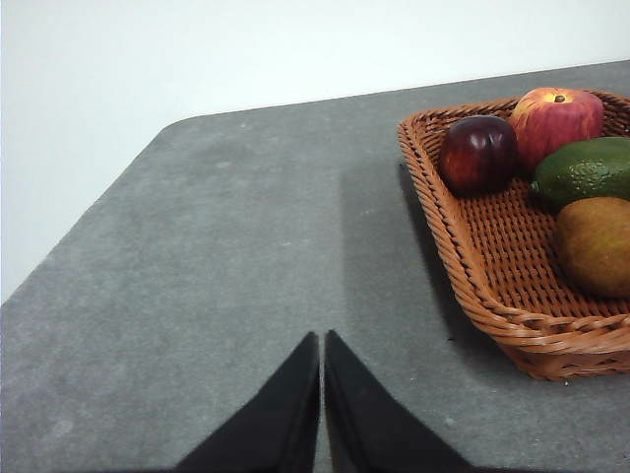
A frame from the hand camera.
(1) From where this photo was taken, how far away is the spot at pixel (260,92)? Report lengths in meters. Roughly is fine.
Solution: 0.69 m.
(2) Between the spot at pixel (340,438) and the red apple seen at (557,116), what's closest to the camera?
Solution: The spot at pixel (340,438).
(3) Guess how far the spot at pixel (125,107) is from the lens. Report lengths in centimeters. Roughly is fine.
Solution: 71 cm.
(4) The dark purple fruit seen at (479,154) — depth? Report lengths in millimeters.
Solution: 346 mm.
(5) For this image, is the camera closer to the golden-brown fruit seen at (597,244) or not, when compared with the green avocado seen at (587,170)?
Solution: Yes.
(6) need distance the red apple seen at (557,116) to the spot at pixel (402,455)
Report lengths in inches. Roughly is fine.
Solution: 13 in.
